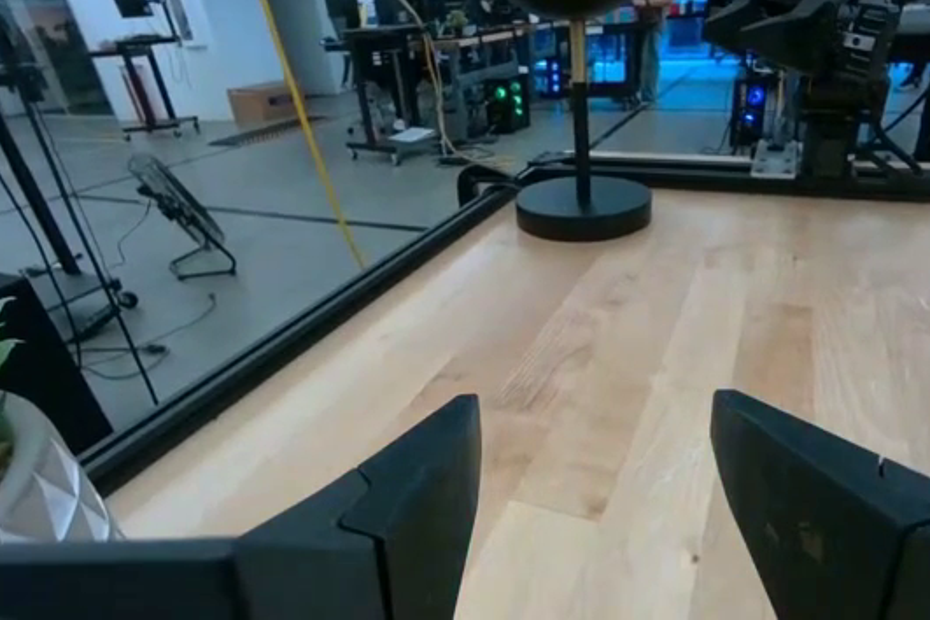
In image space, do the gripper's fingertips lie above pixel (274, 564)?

Yes.

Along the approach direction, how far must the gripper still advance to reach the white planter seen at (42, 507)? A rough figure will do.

2 cm.

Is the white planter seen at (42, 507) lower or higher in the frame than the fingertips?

Lower.

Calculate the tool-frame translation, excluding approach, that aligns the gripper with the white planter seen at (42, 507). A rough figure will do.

Left: 14 cm / down: 4 cm.

